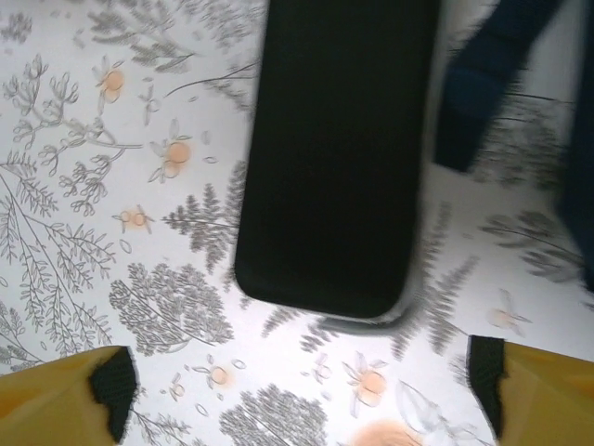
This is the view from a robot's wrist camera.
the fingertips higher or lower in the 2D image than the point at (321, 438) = Higher
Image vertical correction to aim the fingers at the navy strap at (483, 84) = Up
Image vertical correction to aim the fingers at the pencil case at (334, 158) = Up
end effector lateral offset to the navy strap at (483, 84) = Right: 8 centimetres
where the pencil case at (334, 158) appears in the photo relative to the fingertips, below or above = Above
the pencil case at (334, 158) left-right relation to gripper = Right
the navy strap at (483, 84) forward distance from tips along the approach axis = 9 centimetres
